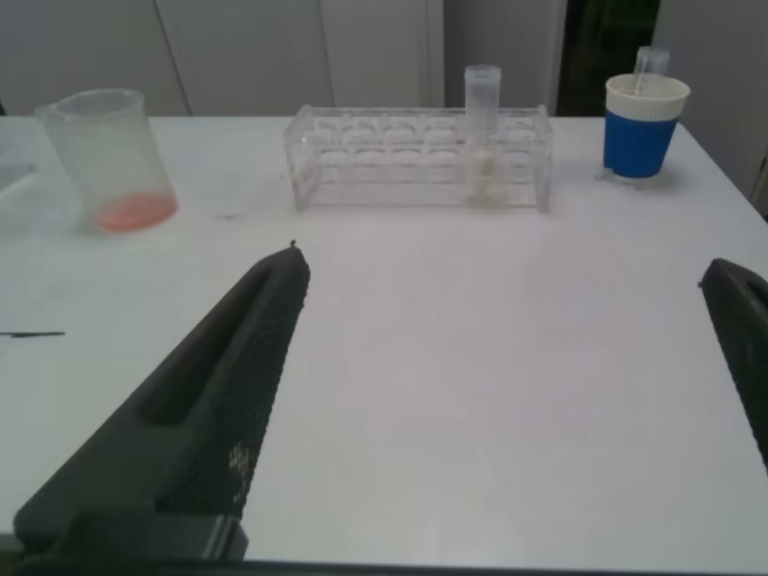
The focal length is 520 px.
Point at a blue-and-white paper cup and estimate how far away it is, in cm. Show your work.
Position in the image: (642, 117)
Opposite edges: (643, 177), (648, 76)
Span in the image = sqrt((648 - 643)^2 + (177 - 76)^2) = 101 px
Real span: about 9.6 cm
Distance from the camera = focal length * real span / span in the image = 520 * 9.6 / 101 = 49.4 cm
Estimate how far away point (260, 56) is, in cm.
131.0
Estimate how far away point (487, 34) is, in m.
1.21
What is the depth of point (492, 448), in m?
0.29
